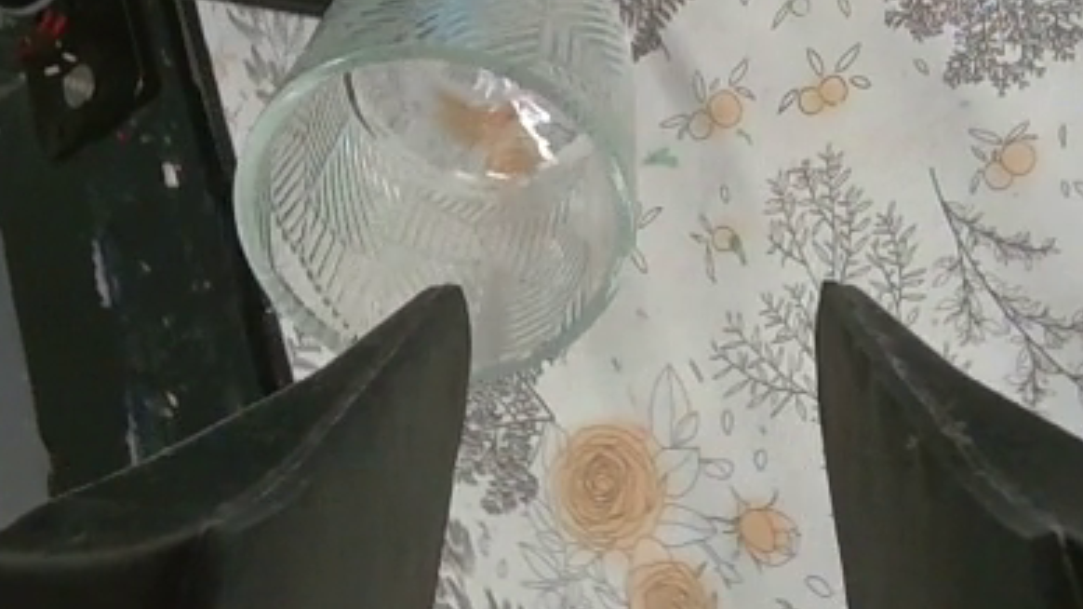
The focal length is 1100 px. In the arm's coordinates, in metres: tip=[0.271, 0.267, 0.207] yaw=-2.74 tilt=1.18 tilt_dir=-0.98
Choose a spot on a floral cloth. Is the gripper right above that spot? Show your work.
Floral cloth: pixel (1070, 23)
Going straight down, the gripper lands at: (928, 396)
Error right in the image ≈ 0.049 m
Error up in the image ≈ 0.105 m
Image right, in the arm's axes = (cos(yaw), sin(yaw)) = (cos(-2.74), sin(-2.74)) = (-0.920, -0.391)
Image up, in the arm's axes = (-sin(yaw), cos(yaw)) = (0.391, -0.920)
Move = error right × image right + error up × image up = 0.049 × (-0.920, -0.391) + 0.105 × (0.391, -0.920) = (-0.004, -0.116) m
New position = tip + move = (0.271, 0.267) + (-0.004, -0.116) = (0.267, 0.151) m
Distance to move = √((-0.004)² + (-0.116)²) = 0.116 m
Lined up (within 0.02 m)? 0.116 ≥ 0.02, so no
